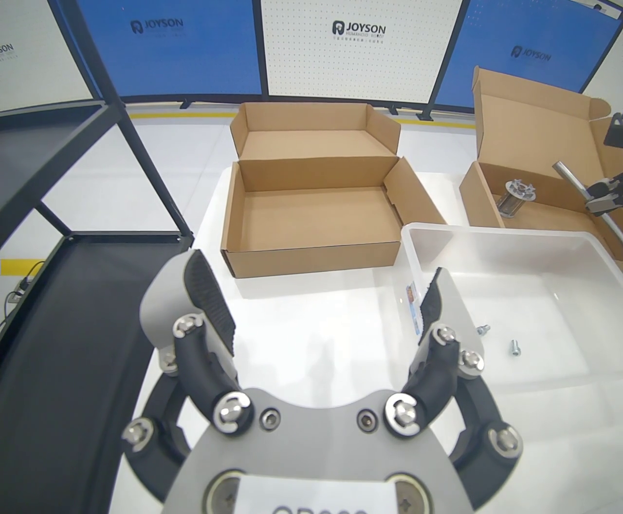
> Depth reading at the surface at (x=113, y=124)?
(A) 19.3 cm
(B) 36.9 cm
(B)
> Which is farther from the spot the photo was taken from, the surface at (x=455, y=178) or the surface at (x=273, y=308)?
(A) the surface at (x=273, y=308)
(B) the surface at (x=455, y=178)
(B)
> Estimate depth: the surface at (x=491, y=443).
(A) 6.2 cm
(B) 3.5 cm
(C) 19.4 cm
(D) 11.0 cm
(A)
> The surface at (x=155, y=150) closer than the surface at (x=188, y=270)?
(A) Yes
(B) No
(B)
> How much distance separates the camera from the surface at (x=395, y=18)?
(A) 303.2 cm
(B) 143.2 cm
(B)
